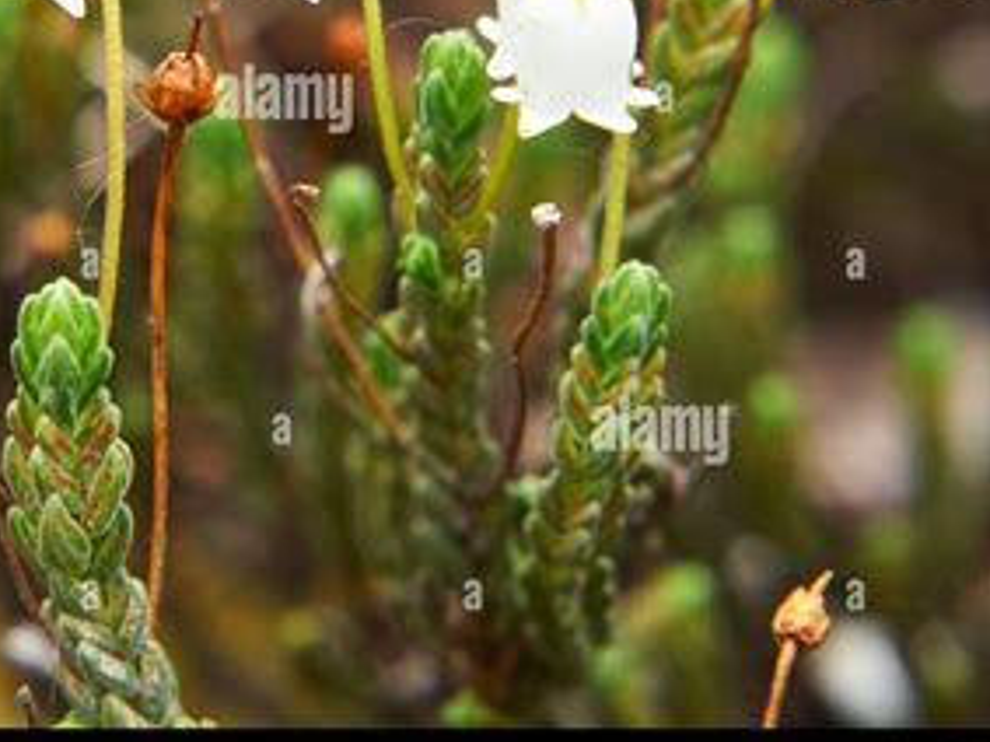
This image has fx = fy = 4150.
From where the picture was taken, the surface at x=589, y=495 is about 16.7 cm away.
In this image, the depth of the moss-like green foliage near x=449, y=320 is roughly 16.9 cm.
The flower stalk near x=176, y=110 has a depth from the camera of 15.9 cm.
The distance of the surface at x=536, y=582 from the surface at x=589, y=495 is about 0.8 cm.
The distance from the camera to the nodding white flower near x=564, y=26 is 15.7 cm.
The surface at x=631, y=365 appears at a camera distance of 16.2 cm.
